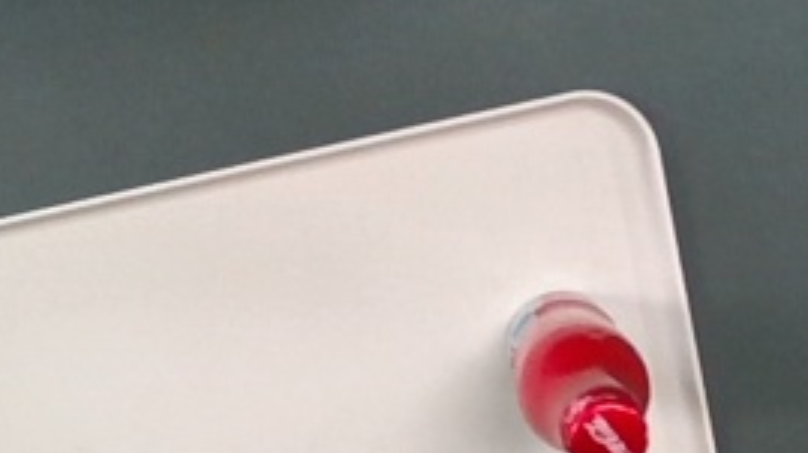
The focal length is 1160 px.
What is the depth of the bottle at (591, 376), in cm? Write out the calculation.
Physical size ~ 4.8 cm
Edges: (532, 424), (630, 345)
Size in pixels = sqrt((630 - 532)**2 + (424 - 345)**2) = 126 px
Distance = focal length * physical size / size in pixels = 1160 * 4.8 / 126 = 44.2 cm
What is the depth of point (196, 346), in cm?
55.8
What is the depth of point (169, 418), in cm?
56.3
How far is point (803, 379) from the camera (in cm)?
55.9
